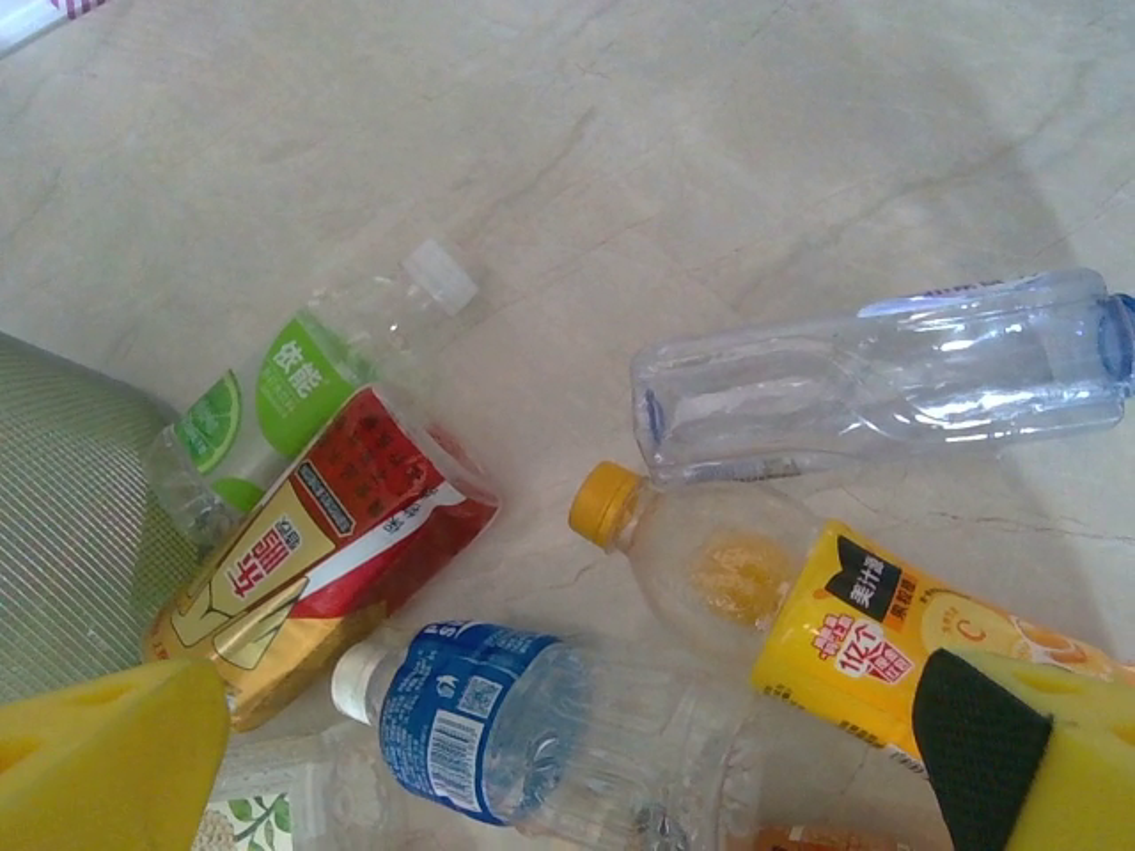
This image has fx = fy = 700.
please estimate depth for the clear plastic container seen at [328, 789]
It's 25.1 centimeters away.

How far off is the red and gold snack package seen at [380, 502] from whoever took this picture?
24.9 centimeters, roughly.

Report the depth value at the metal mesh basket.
Depth: 27.0 centimeters.

